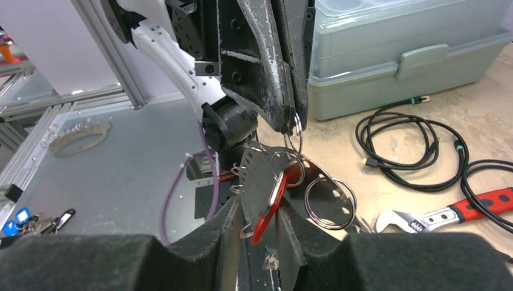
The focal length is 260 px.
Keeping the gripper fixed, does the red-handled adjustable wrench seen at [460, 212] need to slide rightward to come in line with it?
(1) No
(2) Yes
(1) No

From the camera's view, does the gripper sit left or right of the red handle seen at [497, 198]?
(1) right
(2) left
(2) left

